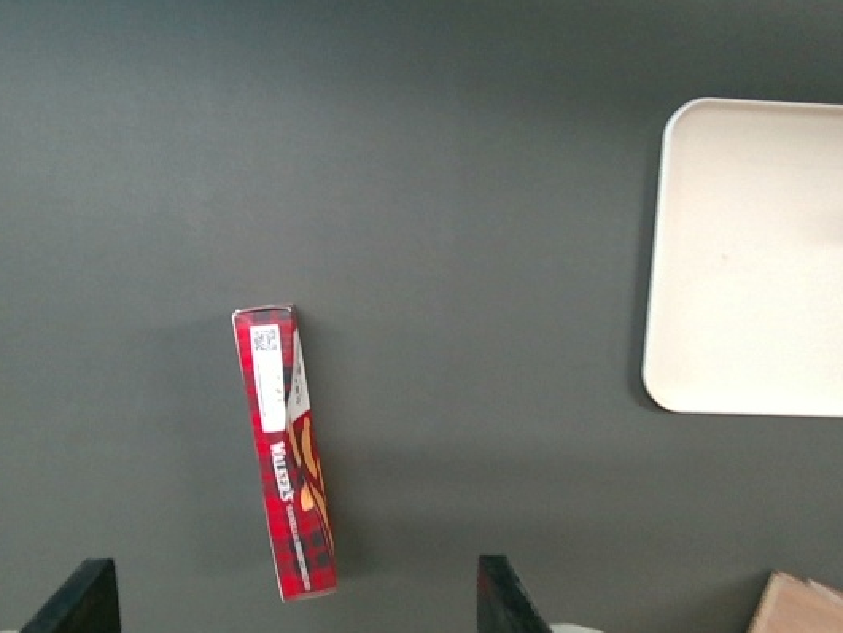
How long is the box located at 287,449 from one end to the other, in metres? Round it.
0.23m
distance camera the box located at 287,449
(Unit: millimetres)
467mm
